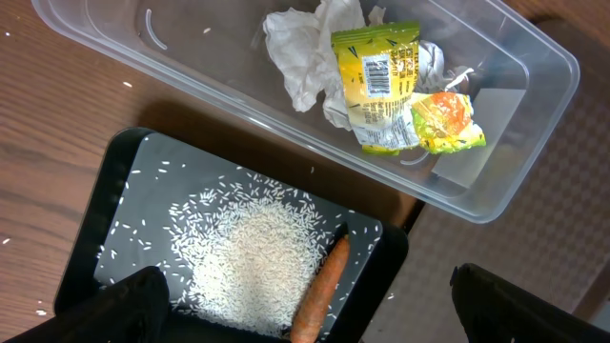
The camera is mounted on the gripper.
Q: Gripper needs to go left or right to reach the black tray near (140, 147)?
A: Going by the photo, left.
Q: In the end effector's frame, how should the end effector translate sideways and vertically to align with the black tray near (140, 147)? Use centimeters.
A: It's 14.3 cm left and 2.5 cm down.
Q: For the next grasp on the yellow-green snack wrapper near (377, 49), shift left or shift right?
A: Hmm, right.
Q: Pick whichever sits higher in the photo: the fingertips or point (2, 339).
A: In the photo, the fingertips appear higher than point (2, 339).
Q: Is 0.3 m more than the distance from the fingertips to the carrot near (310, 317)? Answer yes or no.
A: Yes.
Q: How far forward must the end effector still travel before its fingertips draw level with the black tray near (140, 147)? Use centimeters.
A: 17.7 cm forward.
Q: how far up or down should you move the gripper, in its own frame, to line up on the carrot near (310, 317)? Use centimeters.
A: You'd move 19.8 cm down.
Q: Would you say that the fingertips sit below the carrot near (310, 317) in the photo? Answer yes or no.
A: No.
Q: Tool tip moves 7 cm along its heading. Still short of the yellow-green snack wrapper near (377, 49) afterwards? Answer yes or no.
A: Yes.
